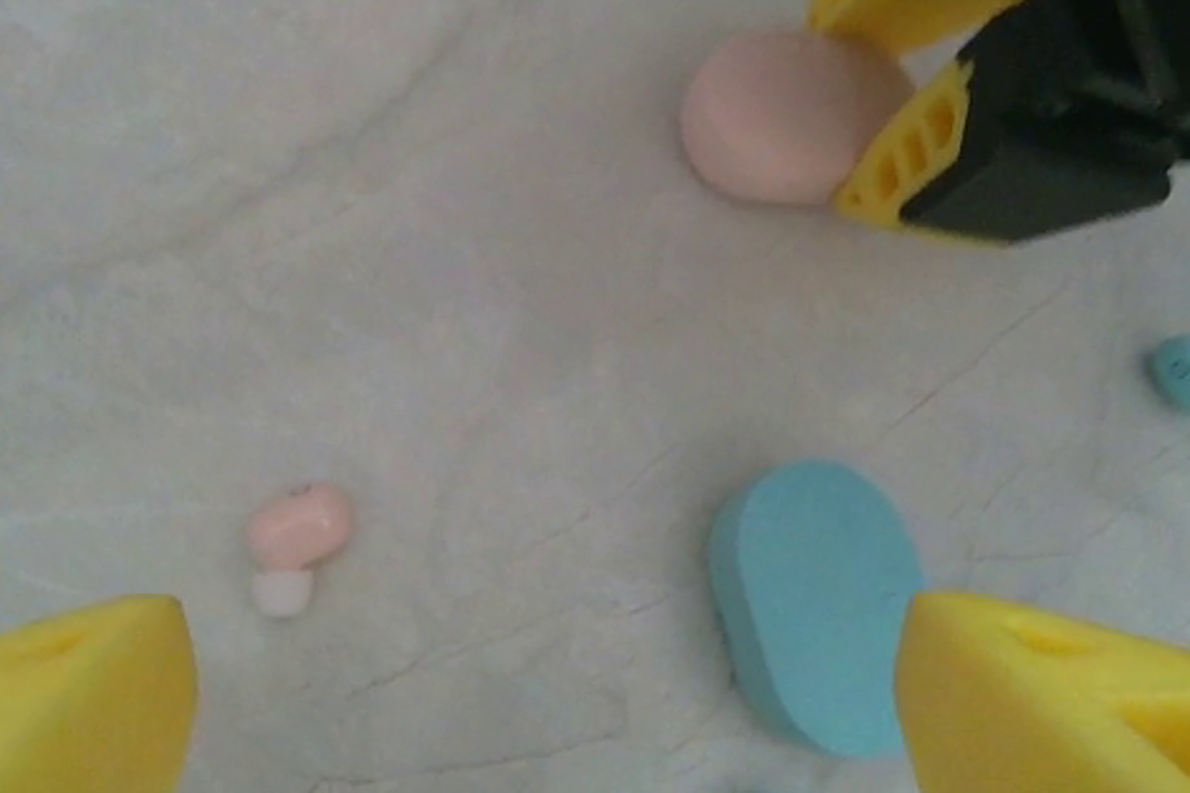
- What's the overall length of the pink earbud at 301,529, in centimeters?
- 2.5 cm
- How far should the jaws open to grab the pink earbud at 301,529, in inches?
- 0.6 in
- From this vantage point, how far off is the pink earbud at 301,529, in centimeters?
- 19.5 cm
